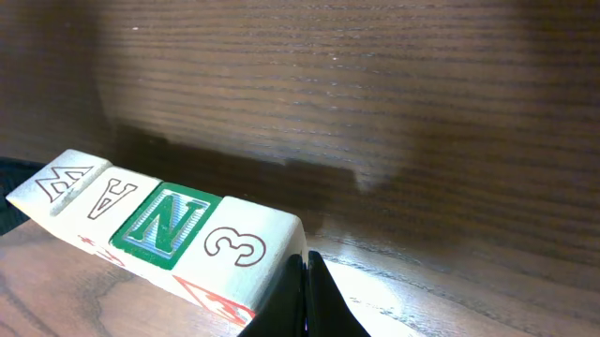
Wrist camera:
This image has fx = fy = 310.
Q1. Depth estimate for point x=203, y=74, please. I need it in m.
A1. Point x=203, y=74 has a depth from the camera of 0.142m.

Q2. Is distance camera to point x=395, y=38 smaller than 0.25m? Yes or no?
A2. yes

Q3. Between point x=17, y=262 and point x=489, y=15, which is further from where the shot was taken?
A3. Of point x=489, y=15 and point x=17, y=262, the more remote from the camera is point x=17, y=262.

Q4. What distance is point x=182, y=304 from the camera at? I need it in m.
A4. The camera sees point x=182, y=304 at a depth of 0.151m.

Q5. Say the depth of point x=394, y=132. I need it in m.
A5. The distance between the lens and point x=394, y=132 is 0.115m.

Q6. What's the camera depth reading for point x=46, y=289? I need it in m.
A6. The camera sees point x=46, y=289 at a depth of 0.184m.

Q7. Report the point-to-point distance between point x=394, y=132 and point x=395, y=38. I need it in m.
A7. The distance separating point x=394, y=132 and point x=395, y=38 is roughly 0.035m.

